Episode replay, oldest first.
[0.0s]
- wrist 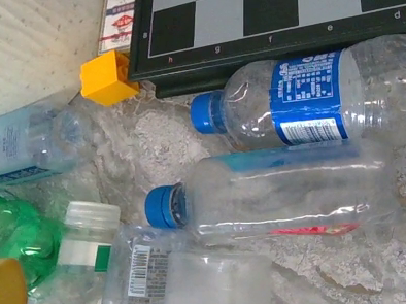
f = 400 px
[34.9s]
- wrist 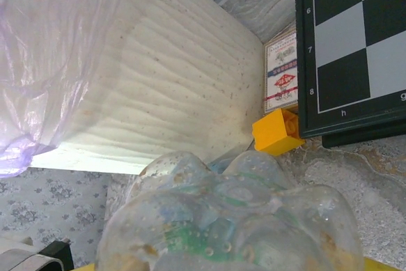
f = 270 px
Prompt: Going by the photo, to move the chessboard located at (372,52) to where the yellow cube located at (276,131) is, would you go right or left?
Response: Left

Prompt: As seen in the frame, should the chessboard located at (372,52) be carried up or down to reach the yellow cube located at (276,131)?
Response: Down

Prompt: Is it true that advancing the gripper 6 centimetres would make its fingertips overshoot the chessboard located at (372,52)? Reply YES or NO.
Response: NO

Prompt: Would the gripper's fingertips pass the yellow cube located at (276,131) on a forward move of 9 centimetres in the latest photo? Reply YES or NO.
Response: NO

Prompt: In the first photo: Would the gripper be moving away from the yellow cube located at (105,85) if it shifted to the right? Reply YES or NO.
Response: YES

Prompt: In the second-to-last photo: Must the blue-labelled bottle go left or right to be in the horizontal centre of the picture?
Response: Left

